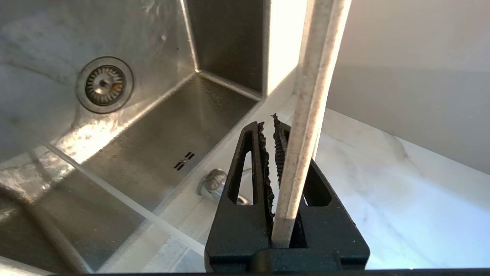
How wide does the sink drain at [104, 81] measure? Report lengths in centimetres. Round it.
It measures about 11 centimetres.
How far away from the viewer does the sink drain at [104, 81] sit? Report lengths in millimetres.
478 millimetres from the camera.
